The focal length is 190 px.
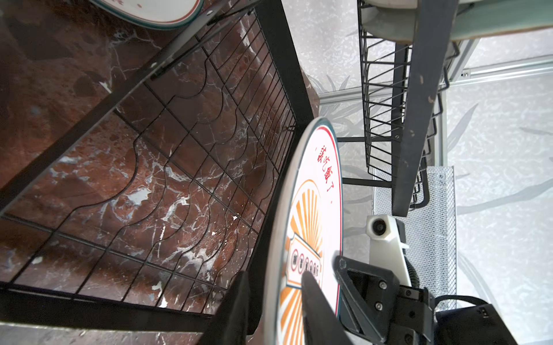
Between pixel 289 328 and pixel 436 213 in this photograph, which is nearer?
pixel 289 328

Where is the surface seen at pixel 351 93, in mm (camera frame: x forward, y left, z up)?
(703, -277, 266)

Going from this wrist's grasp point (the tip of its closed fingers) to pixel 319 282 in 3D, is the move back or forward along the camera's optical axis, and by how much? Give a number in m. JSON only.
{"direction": "forward", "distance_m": 0.070}

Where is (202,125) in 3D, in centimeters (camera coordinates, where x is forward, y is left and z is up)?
(26.7, 10.1, 5.9)

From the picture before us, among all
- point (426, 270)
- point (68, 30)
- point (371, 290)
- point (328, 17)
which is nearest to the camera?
point (68, 30)

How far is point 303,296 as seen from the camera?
0.080 m

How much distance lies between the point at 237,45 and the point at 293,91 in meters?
0.146

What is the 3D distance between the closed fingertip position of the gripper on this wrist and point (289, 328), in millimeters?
25

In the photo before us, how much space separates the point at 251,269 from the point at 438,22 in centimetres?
34.7

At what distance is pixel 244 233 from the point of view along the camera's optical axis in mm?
352

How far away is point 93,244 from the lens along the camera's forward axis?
152 millimetres

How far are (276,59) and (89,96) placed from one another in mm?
304

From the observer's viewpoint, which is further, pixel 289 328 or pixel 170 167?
pixel 170 167

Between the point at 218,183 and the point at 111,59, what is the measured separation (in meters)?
0.173

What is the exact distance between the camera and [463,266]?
0.524 metres

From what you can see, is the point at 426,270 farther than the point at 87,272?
Yes

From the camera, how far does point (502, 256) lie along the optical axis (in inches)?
19.36

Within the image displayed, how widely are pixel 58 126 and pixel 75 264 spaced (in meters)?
0.105

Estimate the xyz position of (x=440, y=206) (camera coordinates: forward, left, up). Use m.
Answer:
(0.531, -0.453, -0.088)

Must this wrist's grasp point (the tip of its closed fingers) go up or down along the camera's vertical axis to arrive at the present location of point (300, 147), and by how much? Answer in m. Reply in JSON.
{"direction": "up", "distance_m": 0.062}

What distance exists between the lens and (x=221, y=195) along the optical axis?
30.2cm

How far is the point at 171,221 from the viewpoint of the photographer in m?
0.232

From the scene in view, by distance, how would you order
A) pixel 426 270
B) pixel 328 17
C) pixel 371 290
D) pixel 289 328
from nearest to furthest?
pixel 289 328 → pixel 371 290 → pixel 328 17 → pixel 426 270

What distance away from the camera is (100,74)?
0.170 m

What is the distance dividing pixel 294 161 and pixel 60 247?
198 mm

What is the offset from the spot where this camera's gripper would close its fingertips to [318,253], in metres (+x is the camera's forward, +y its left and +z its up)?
(0.065, -0.036, -0.012)

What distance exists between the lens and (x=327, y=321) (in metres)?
0.063
